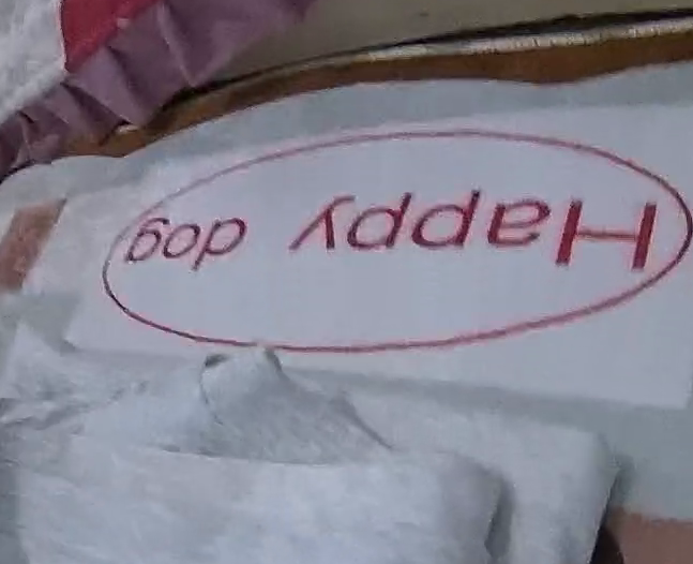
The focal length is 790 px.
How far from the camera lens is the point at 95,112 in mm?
463

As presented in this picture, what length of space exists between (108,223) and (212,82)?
9.4 cm

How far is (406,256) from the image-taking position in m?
0.28

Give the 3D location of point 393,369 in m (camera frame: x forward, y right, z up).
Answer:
(0.253, 0.015, -0.028)

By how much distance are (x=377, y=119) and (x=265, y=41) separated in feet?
0.27

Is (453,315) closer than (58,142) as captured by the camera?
Yes

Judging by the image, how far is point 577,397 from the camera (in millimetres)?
213

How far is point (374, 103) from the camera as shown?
340 millimetres

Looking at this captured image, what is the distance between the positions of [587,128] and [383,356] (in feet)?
0.35

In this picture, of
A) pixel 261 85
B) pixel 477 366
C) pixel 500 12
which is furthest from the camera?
pixel 261 85

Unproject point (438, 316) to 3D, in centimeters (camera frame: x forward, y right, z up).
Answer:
(25.6, 3.0, -1.1)

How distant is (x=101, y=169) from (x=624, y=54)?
0.31 meters

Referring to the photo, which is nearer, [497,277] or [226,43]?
[497,277]

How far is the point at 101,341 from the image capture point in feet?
1.17

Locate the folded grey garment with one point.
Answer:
[262,528]

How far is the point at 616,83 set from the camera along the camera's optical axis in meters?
0.27

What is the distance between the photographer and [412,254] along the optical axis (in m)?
0.28

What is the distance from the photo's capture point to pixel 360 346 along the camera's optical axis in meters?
0.27
